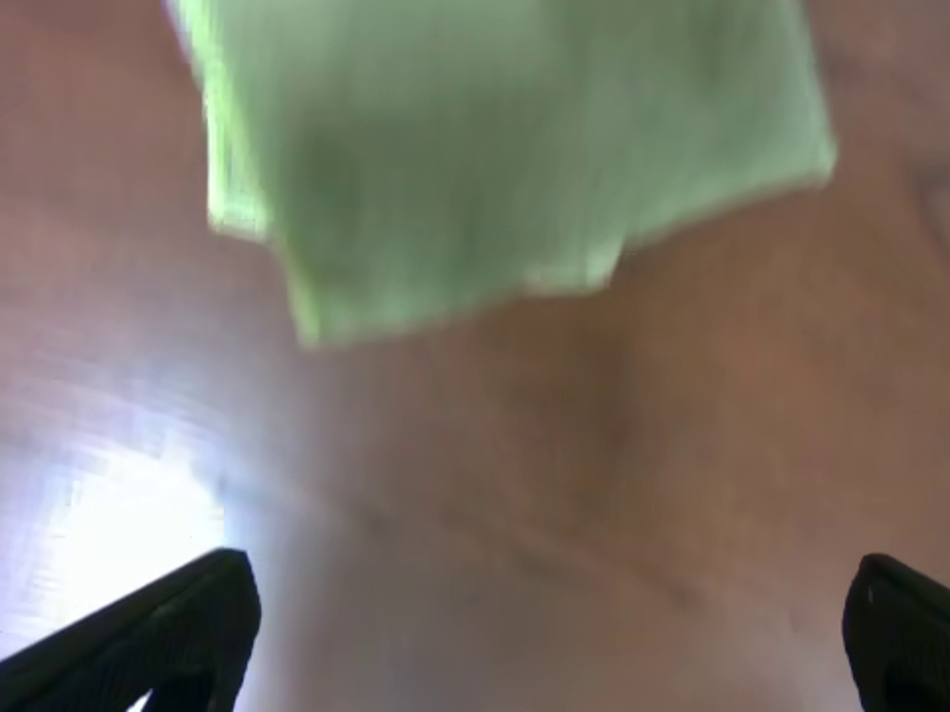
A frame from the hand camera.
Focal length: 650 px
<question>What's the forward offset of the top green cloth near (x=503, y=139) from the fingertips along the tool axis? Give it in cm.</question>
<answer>10.0</answer>
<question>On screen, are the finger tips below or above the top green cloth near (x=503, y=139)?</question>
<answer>below</answer>
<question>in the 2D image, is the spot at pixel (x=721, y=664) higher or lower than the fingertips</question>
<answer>lower</answer>
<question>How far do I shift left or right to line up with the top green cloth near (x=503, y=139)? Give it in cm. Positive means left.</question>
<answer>+1.0</answer>
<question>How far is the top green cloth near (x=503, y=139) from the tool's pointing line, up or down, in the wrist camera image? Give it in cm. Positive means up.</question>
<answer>+5.0</answer>
